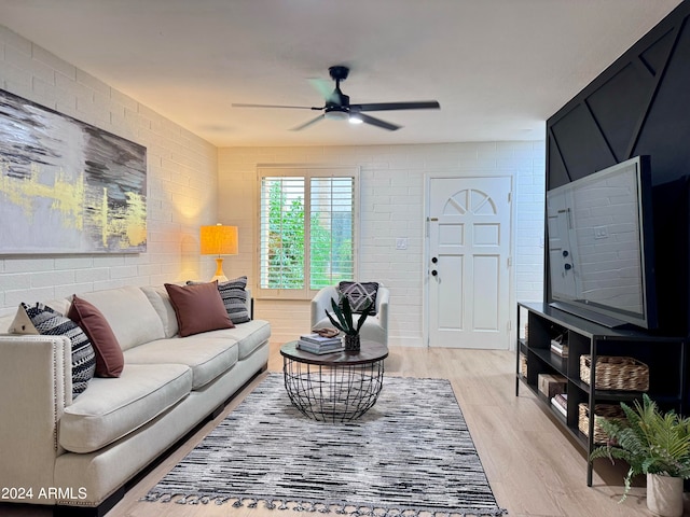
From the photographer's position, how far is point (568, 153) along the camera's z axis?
12.0 feet

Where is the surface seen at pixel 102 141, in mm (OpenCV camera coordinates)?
(-1811, -875, 3291)

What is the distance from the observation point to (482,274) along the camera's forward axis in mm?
5184

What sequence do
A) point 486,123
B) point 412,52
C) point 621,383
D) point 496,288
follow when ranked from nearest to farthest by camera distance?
point 621,383 → point 412,52 → point 486,123 → point 496,288

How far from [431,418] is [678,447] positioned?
145cm

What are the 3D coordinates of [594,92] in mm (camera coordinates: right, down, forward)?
(1802, -1203, 3176)

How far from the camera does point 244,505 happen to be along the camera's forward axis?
2021mm

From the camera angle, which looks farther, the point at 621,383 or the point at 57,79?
the point at 57,79

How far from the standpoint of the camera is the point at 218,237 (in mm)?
4652

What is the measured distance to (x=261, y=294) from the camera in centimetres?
553

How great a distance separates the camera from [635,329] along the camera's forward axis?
2.35 meters

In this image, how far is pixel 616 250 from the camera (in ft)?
7.89

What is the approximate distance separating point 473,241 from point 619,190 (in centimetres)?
283

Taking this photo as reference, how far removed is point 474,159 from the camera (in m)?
5.20

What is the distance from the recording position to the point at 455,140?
5.12 metres

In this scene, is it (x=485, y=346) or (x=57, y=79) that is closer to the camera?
(x=57, y=79)

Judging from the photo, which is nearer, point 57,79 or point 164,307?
point 57,79

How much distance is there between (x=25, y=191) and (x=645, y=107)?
364cm

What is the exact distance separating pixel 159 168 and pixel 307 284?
217cm

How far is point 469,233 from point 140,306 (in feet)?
11.9

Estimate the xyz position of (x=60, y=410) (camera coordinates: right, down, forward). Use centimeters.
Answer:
(-122, 66, 190)

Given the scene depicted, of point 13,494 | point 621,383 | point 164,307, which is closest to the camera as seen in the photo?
point 13,494

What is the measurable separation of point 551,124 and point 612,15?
6.03ft
